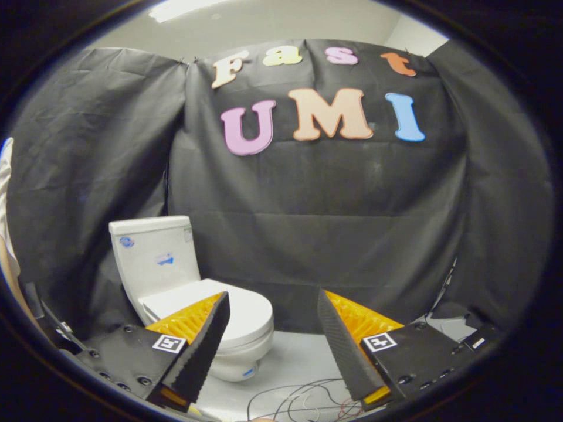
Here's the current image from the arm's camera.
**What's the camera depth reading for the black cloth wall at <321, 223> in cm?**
~79.3 cm

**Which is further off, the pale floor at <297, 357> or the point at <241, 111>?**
The point at <241, 111>

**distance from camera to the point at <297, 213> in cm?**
~81.3 cm

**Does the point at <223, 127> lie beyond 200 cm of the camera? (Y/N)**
N

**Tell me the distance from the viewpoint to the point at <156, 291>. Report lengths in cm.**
~54.3 cm

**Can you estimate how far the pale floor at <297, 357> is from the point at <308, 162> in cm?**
~93.0 cm

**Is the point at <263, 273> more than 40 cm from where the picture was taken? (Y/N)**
Y

